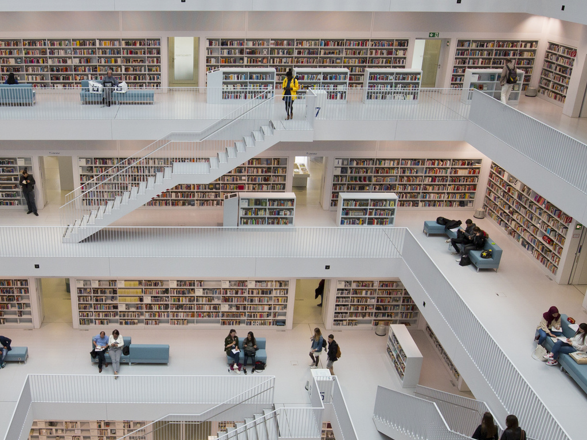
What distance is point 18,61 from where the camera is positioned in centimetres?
1558

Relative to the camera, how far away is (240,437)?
12.1 meters

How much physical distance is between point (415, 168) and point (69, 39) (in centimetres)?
956

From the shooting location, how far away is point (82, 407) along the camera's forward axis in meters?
12.3

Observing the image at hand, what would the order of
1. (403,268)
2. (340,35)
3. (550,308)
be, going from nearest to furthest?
(550,308)
(403,268)
(340,35)

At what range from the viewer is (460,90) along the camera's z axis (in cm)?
1710

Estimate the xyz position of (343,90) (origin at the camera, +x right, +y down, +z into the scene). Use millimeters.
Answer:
(1111, -3165, 15817)

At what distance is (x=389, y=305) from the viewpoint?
15864mm

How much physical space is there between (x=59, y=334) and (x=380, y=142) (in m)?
9.29

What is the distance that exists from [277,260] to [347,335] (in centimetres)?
301

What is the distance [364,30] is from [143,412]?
11.1 meters

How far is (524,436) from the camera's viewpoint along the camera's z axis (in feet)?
27.4

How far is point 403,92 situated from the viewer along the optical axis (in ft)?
52.1

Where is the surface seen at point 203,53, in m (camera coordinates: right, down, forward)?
(-2.42, -4.41, 16.47)

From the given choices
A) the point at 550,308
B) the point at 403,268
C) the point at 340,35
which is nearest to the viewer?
the point at 550,308

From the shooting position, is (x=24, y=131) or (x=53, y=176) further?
(x=53, y=176)

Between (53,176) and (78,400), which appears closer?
(78,400)

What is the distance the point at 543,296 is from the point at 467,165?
4.70 metres

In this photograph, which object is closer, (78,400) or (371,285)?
(78,400)

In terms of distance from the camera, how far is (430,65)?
18434mm

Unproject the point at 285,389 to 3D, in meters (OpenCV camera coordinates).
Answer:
(-0.24, 3.55, 13.41)

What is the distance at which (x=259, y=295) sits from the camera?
49.8ft

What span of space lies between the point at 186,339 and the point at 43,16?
8.92 m
